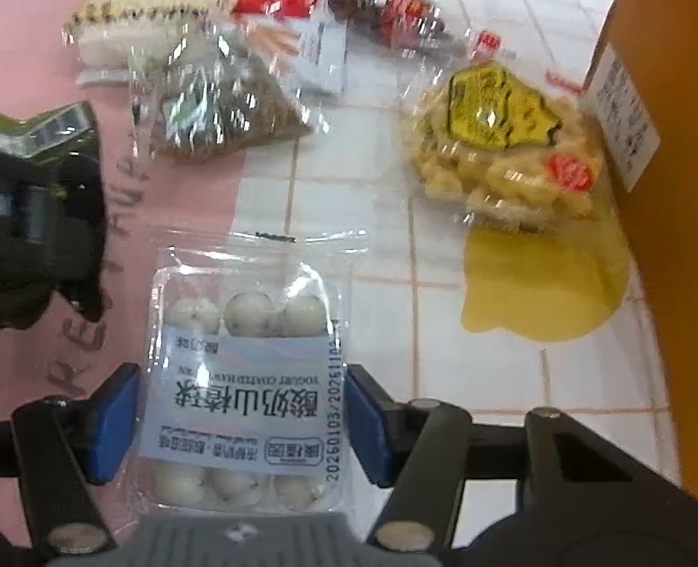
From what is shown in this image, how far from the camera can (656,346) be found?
20.5 centimetres

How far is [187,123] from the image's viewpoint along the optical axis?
0.720ft

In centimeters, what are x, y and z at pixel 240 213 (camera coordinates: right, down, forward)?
(-4.3, -2.8, 21.9)

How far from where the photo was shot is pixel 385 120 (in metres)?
0.257

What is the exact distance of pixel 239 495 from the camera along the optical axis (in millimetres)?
126

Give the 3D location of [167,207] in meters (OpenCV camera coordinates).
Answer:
(-0.073, -0.031, 0.217)

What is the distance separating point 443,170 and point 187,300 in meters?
0.122

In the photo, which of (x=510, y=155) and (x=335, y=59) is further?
(x=335, y=59)

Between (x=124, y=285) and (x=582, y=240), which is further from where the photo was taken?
(x=582, y=240)

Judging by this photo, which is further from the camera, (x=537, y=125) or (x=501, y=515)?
(x=537, y=125)

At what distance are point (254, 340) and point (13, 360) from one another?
0.102 m

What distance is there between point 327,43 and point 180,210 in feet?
0.425

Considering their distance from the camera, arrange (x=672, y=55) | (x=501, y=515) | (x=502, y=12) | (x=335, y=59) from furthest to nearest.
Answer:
1. (x=502, y=12)
2. (x=335, y=59)
3. (x=672, y=55)
4. (x=501, y=515)

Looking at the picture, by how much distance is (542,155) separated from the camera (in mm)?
210

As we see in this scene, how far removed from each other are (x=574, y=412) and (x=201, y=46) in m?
0.219

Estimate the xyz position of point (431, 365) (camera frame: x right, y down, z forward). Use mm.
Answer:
(29, 28, 192)

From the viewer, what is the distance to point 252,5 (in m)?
0.292

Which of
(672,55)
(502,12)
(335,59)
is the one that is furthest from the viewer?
(502,12)

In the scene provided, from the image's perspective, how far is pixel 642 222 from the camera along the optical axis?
0.724 feet

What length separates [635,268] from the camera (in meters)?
0.225

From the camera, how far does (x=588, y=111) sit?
0.266 m

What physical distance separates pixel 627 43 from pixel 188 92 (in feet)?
0.663

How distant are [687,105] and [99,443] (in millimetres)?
221
